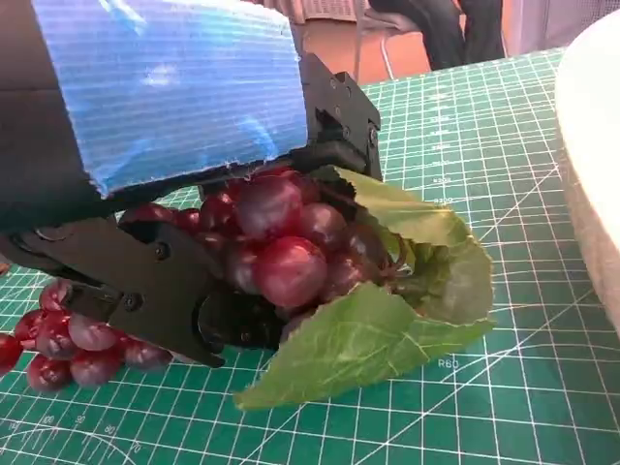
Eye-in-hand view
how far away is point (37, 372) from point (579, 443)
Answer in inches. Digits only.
7.2

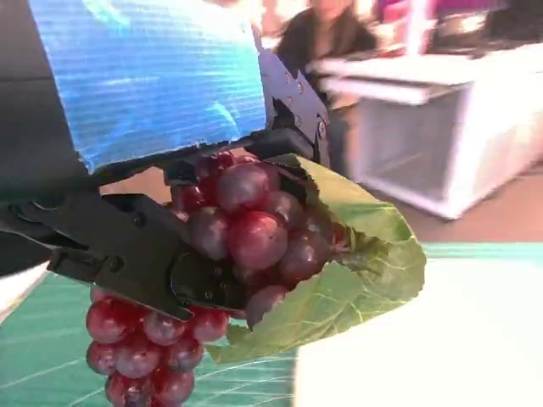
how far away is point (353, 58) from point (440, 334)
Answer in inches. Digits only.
63.3

